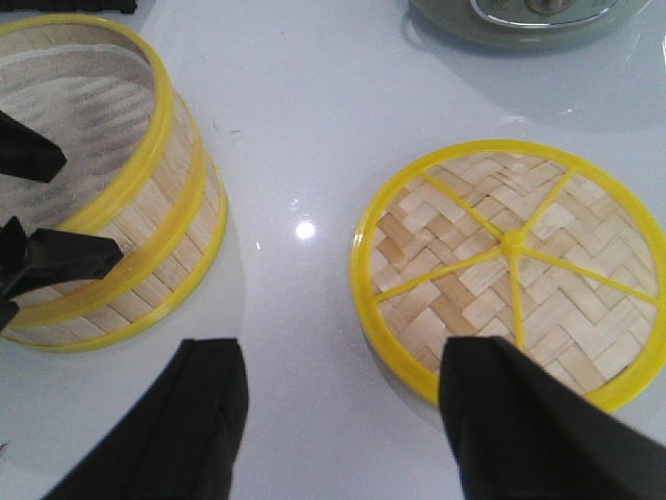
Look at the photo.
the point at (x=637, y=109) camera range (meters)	0.440
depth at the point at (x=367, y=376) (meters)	0.355
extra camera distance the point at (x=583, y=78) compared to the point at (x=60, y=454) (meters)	0.110
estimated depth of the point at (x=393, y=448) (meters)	0.331
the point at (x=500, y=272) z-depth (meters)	0.340
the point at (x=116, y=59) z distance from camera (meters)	0.391
